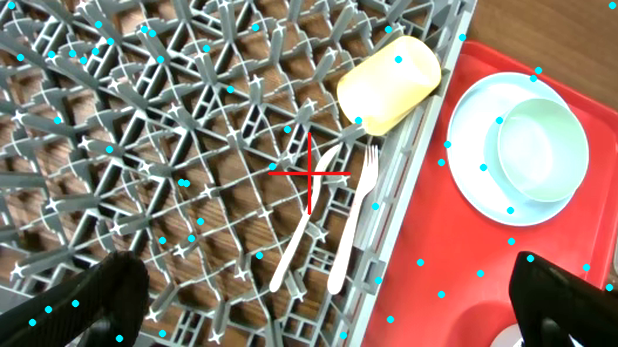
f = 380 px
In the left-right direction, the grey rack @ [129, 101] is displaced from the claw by 192 mm left.
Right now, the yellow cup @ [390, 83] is 276 mm from the gripper tips.
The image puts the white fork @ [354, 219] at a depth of 397 mm.
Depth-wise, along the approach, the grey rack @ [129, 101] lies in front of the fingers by 270 mm.
